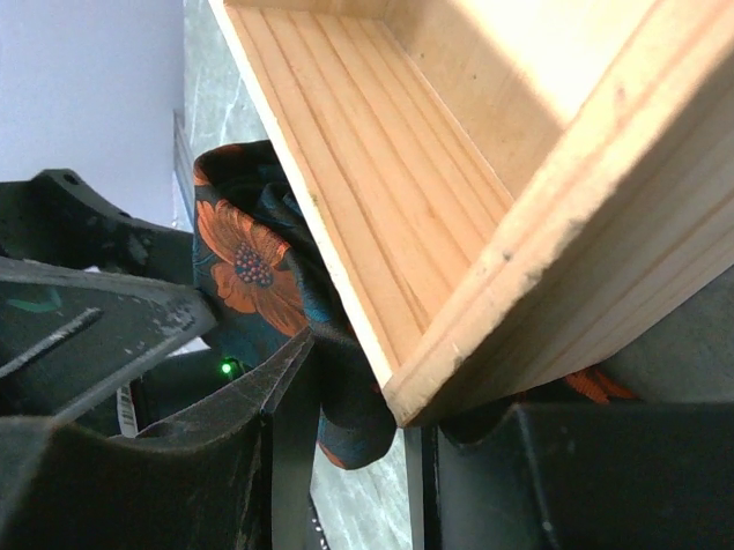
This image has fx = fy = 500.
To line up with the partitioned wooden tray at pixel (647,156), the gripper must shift right.
